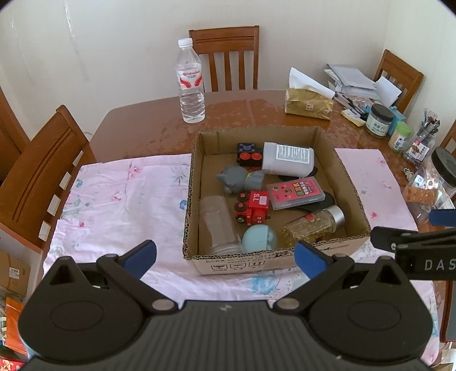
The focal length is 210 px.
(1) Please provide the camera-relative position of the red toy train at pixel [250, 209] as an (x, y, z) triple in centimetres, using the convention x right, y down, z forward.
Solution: 3.6, 2.5, 30.1
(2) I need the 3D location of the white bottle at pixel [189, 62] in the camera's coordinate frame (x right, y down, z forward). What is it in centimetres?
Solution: -8.1, -28.9, 40.6
